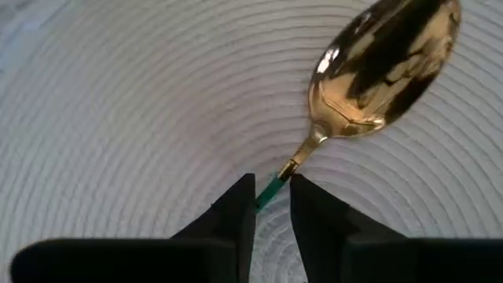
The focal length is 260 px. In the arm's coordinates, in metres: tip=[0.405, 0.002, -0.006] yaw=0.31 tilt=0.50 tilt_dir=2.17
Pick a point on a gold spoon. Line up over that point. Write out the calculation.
Gold spoon: pixel (377, 66)
Spot straight below the gripper: (275, 185)
Offset right in the picture ~ 0.042 m
Offset up in the picture ~ 0.049 m
Picture right, in the arm's axes = (cos(yaw), sin(yaw)) = (cos(0.31), sin(0.31)) = (0.952, 0.305)
Picture up, in the arm's axes = (-sin(yaw), cos(yaw)) = (-0.305, 0.952)
Move = offset right * picture right + offset up * picture up = 0.042 * (0.952, 0.305) + 0.049 * (-0.305, 0.952) = (0.025, 0.059) m
Target = tip + move = (0.405, 0.002) + (0.025, 0.059) = (0.430, 0.061) m
Length of the move = sqrt(0.025**2 + 0.059**2) = 0.064 m
Lined up before moving (within 0.02 m)? 0.064 >= 0.02, so no
